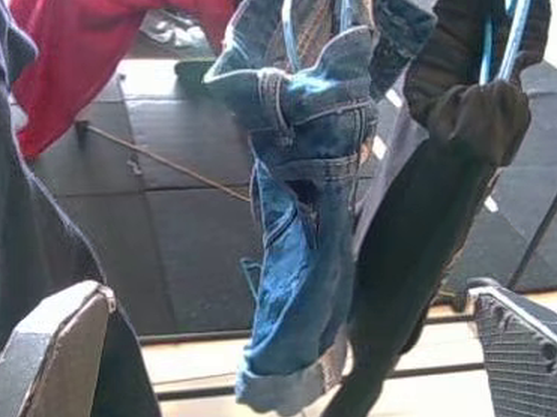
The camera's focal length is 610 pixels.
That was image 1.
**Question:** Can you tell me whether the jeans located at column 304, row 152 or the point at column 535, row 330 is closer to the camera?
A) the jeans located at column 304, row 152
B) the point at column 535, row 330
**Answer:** B

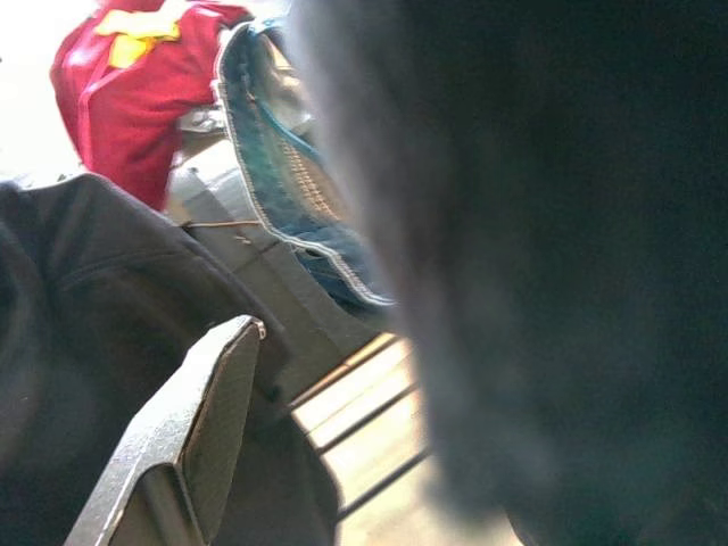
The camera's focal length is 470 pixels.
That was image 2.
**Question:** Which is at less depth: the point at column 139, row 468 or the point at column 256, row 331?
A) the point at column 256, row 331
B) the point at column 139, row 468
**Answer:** B

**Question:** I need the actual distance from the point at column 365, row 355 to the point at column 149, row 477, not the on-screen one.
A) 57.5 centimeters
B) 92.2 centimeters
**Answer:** B

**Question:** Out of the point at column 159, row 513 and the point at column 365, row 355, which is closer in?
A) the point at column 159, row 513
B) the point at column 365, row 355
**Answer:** A

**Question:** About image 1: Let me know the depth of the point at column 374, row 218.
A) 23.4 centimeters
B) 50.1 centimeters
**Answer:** B

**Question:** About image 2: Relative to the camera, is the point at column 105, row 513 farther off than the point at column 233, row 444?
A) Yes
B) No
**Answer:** B

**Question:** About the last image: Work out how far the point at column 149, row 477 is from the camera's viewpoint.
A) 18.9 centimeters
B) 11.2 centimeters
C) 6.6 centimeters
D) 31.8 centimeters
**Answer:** C

